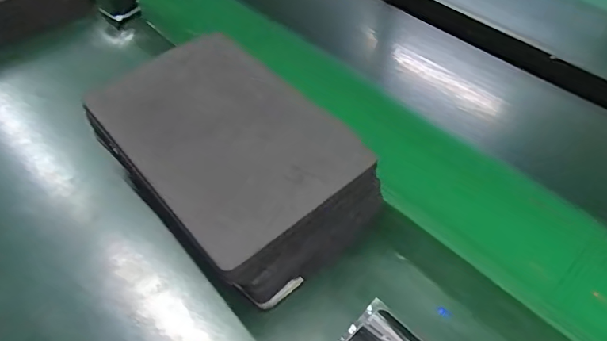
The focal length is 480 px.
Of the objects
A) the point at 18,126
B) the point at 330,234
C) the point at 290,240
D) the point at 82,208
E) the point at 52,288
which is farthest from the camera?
the point at 18,126

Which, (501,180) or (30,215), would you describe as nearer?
(30,215)

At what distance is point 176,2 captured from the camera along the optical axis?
648 millimetres

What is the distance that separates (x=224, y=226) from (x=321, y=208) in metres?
0.075

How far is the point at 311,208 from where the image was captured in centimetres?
36.5

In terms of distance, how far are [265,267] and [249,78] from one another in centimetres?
20.2

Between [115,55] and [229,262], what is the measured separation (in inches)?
17.66

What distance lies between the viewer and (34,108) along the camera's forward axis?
57.6 cm

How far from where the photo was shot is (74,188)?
514 millimetres

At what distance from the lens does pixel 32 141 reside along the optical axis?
0.551 meters

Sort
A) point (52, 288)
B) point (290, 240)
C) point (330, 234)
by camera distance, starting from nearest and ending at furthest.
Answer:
point (290, 240) → point (330, 234) → point (52, 288)

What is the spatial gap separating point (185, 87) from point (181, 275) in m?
0.183

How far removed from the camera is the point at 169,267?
0.448 meters

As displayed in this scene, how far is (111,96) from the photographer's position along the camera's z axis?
0.449 metres

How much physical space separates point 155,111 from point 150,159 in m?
0.068

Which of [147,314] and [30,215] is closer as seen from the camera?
[147,314]

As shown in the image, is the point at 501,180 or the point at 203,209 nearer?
the point at 203,209

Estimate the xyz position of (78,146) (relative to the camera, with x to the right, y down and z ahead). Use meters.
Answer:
(-0.249, -0.027, 0.531)

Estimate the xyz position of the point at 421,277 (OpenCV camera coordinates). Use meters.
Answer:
(0.106, 0.096, 0.434)

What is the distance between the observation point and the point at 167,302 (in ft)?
1.390

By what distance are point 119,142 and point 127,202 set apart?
0.108m

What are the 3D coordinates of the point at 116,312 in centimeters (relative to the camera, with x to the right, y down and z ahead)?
(-16.8, 12.7, 43.2)

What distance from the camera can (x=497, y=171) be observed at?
2.011 feet
